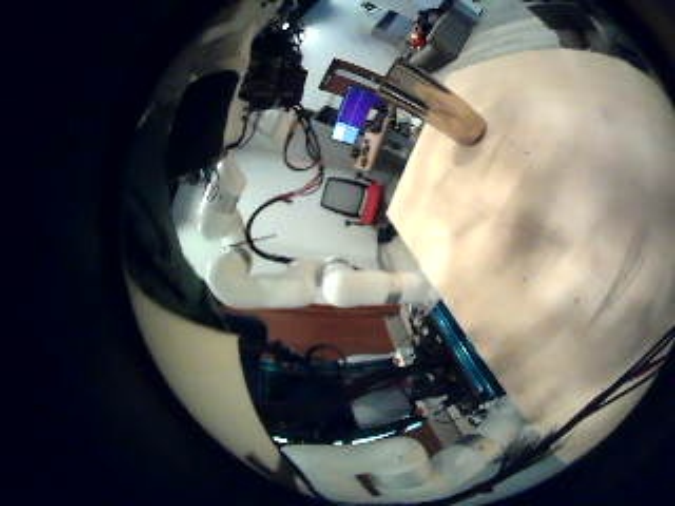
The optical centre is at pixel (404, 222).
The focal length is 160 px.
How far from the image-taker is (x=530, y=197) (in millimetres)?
250

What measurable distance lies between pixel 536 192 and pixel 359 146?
2.120 meters

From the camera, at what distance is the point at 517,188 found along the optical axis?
0.903 ft

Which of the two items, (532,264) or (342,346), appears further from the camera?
(342,346)

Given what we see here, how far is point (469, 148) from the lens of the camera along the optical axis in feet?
1.333

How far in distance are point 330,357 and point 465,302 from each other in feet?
5.168

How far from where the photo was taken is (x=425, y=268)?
18.44 inches

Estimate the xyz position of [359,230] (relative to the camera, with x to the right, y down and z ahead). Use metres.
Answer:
(-0.697, 0.122, 2.323)

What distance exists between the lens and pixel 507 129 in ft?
1.003

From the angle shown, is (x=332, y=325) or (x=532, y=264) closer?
(x=532, y=264)

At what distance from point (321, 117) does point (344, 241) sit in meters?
2.433

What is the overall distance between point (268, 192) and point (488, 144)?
2.409 m

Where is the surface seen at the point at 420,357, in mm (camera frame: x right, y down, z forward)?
(54, 493, 466)

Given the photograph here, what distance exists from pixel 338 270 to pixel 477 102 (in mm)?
630

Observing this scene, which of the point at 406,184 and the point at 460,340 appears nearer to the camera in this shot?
the point at 460,340

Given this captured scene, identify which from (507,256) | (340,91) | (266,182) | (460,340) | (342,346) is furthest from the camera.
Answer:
(340,91)

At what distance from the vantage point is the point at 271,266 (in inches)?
51.80

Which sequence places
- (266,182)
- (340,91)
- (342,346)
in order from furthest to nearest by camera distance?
(340,91), (266,182), (342,346)

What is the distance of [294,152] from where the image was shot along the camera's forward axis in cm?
191.5

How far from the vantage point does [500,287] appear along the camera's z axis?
0.869 ft

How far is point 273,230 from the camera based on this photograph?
1.567 meters

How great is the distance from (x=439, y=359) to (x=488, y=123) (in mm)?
722

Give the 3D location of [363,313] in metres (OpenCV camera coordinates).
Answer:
(-0.465, 0.998, 1.567)
